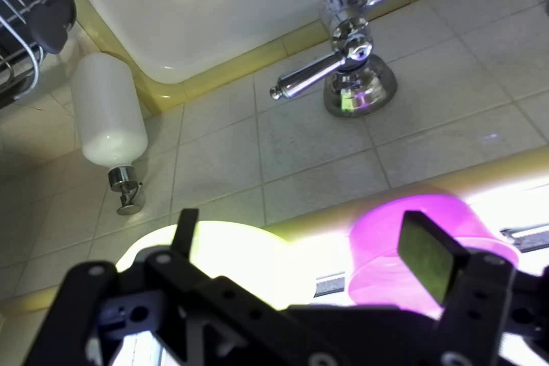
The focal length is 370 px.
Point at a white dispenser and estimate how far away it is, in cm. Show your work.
Pixel: (109, 106)
Edges: (94, 53), (129, 214)
Span in the image = √((129 - 94)² + (214 - 53)²) = 165 px
Real span ≈ 20.4 cm
Distance from the camera = focal length × real span / span in the image = 370 × 20.4 / 165 = 45.7 cm
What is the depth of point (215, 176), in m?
0.407
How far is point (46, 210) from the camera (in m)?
0.534
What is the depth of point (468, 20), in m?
0.373
